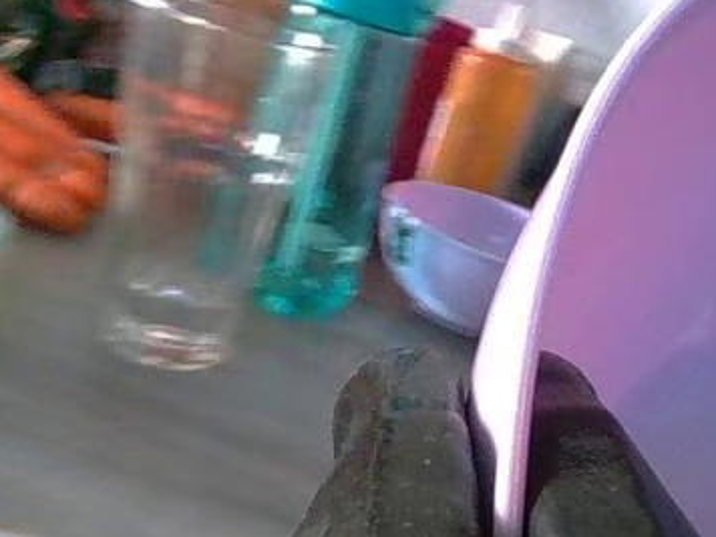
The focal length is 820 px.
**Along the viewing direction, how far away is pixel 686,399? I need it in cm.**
13.0

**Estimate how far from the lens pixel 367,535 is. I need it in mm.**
59

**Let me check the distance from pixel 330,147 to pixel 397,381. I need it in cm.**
33.3

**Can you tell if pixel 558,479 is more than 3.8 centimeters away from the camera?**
Yep

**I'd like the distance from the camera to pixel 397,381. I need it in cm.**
7.8

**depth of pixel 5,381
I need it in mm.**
308

